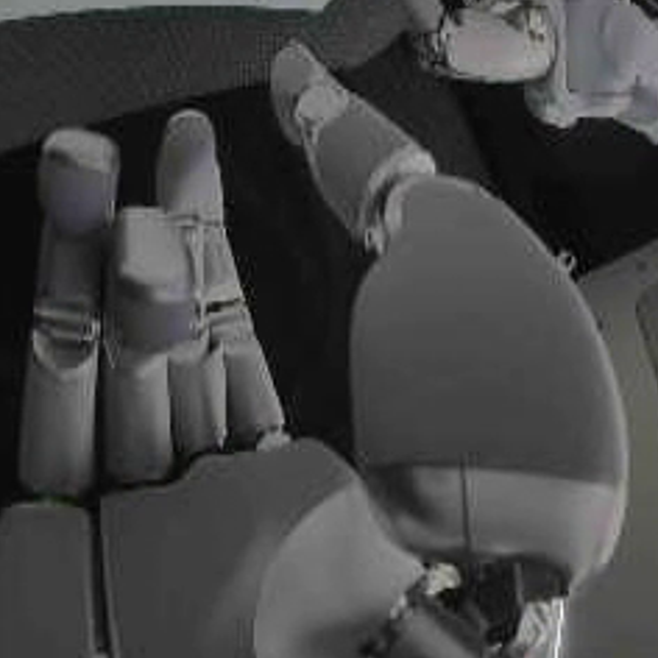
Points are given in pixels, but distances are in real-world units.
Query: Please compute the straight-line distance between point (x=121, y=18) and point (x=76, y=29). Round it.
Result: 1 in.
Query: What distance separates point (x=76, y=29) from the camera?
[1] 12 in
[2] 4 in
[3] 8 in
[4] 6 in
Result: 4
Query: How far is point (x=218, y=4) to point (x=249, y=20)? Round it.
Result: 2 in.
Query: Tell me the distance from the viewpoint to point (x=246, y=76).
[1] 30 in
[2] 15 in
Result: 2
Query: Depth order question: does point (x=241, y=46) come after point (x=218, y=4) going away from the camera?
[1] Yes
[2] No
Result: 1
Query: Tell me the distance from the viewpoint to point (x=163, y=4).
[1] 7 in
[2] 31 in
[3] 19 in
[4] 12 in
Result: 1
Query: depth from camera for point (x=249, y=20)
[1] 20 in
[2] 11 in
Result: 2
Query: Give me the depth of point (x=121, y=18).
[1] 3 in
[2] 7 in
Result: 2
